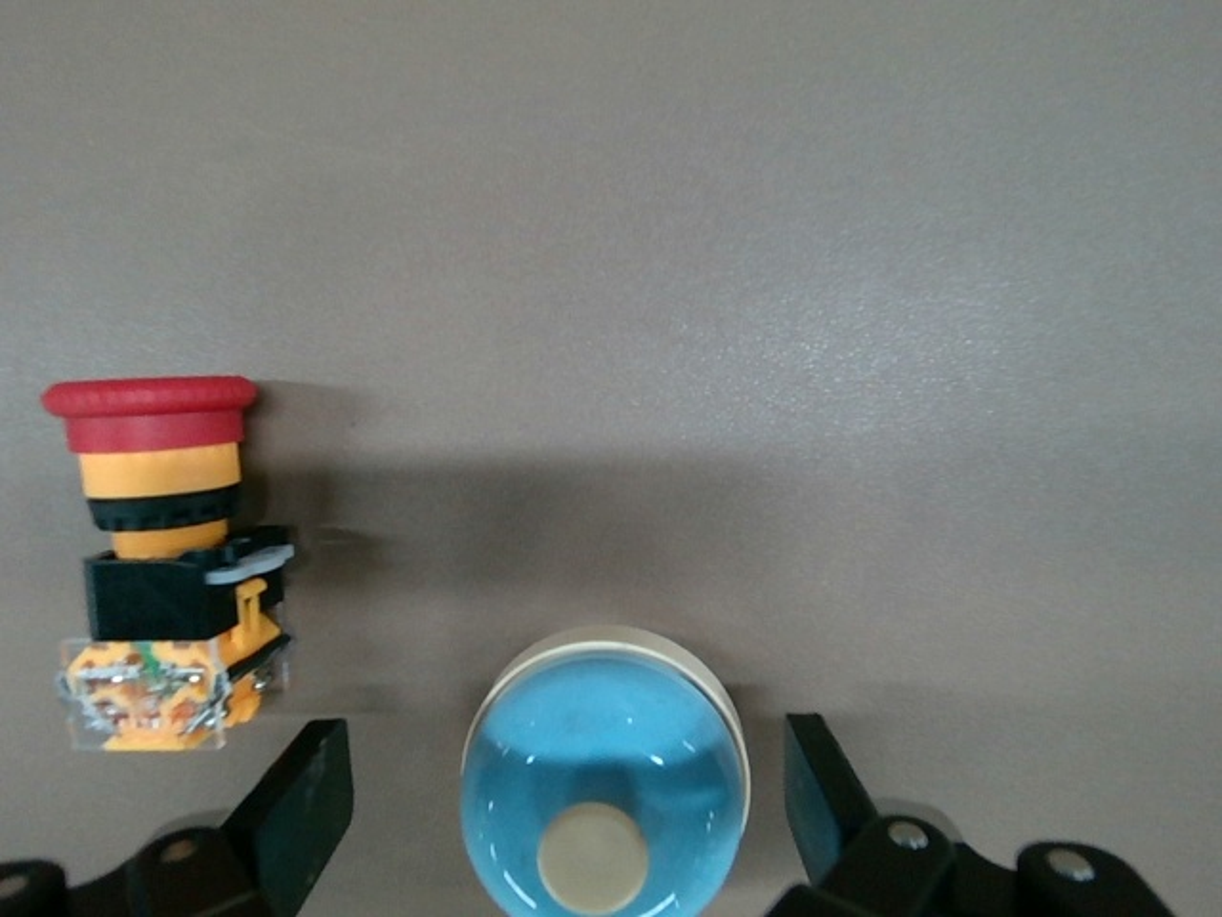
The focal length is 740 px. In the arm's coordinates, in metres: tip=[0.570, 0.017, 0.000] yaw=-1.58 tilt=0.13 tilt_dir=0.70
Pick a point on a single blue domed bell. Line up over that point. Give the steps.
Single blue domed bell: at (602, 772)
Spot straight below the gripper: (566, 730)
Offset right in the picture ≈ 0.010 m
Offset up in the picture ≈ 0.002 m
Picture right, in the arm's axes = (cos(yaw), sin(yaw)) = (cos(-1.58), sin(-1.58)) = (-0.009, -1.000)
Picture up, in the arm's axes = (-sin(yaw), cos(yaw)) = (1.000, -0.009)
Move = offset right · picture right + offset up · picture up = 0.010 · (-0.009, -1.000) + 0.002 · (1.000, -0.009) = (0.002, -0.010) m
Goal = tip + move = (0.570, 0.017) + (0.002, -0.010) = (0.572, 0.007) m
Length of the move = √(0.002² + (-0.010)²) = 0.010 m
Lined up before the move (within 0.02 m)? 0.010 < 0.02, so yes
